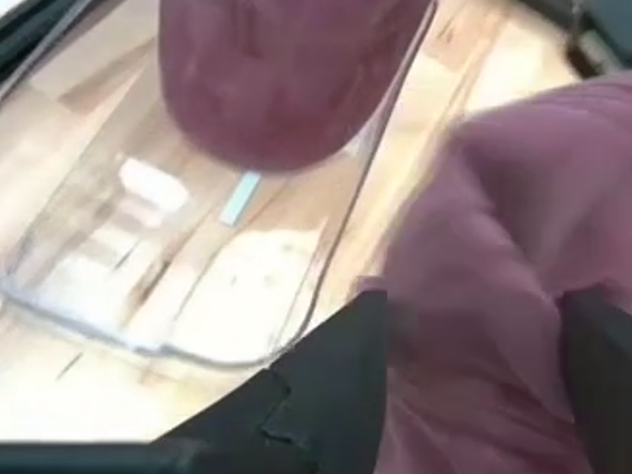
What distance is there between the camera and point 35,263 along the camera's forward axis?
1.180 ft

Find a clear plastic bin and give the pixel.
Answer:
(110,245)

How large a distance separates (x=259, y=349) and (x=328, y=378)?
0.29 m

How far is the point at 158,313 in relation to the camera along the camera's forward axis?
0.36m

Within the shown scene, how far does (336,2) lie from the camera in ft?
0.97

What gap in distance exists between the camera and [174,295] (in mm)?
362

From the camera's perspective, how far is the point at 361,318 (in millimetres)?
92

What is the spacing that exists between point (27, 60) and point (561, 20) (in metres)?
0.40

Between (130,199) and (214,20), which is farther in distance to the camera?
(130,199)

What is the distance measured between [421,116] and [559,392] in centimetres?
35.8

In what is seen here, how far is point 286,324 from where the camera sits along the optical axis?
1.193ft

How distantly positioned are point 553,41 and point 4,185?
1.337 feet

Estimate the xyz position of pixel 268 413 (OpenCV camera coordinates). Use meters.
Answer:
(-0.004, 0.018, 0.066)

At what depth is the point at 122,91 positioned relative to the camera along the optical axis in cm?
41.0

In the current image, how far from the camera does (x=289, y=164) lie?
1.299ft

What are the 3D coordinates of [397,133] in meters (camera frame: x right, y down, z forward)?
(0.058, -0.072, 0.430)

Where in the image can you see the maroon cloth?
(575, 226)

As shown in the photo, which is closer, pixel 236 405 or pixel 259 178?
pixel 236 405

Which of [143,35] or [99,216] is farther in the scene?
[143,35]
